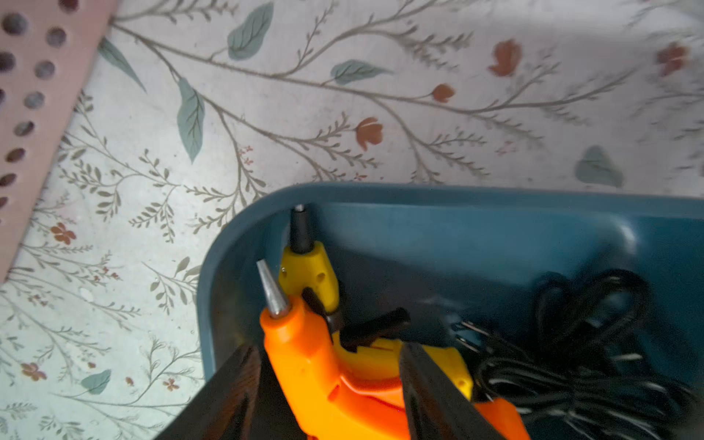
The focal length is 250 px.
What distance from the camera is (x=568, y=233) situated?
13.8 centimetres

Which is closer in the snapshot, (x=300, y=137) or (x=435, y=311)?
(x=300, y=137)

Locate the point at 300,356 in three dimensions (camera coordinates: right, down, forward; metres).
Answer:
(-0.015, 0.056, 0.106)

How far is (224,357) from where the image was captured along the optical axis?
0.108m

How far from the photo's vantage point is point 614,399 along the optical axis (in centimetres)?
12.8

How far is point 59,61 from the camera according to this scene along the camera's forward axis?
0.371ft

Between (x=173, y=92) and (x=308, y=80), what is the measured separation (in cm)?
7.2

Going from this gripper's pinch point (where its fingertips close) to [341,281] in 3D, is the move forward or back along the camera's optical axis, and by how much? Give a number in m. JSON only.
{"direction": "forward", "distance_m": 0.058}

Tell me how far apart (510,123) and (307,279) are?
0.128m

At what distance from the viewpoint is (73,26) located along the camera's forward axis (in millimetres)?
110

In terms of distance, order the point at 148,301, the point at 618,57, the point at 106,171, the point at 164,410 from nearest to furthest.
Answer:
the point at 618,57
the point at 106,171
the point at 148,301
the point at 164,410

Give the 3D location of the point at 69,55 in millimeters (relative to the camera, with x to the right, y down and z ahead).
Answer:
(-124, -72, 115)

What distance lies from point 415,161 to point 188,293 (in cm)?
16.5

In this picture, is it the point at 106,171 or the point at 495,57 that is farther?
the point at 106,171

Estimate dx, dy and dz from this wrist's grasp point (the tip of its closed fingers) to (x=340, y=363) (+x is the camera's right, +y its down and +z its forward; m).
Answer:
(0.002, 0.015, 0.024)

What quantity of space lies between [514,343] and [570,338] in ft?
0.092

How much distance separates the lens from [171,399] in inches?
7.69

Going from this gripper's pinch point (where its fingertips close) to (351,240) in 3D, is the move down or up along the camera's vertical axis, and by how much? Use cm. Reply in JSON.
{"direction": "up", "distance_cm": 3.8}

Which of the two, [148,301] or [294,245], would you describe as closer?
[294,245]

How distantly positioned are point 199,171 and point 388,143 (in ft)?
0.354

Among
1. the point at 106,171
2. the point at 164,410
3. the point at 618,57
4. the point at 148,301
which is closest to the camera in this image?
the point at 618,57

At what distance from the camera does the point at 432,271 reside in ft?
0.485

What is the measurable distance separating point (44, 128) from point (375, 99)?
0.563 feet

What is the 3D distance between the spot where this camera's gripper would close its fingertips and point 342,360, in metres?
0.033

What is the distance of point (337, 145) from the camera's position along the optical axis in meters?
0.134

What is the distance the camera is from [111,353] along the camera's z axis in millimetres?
186

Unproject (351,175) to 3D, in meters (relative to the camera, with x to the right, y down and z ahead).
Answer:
(0.009, -0.022, 0.138)
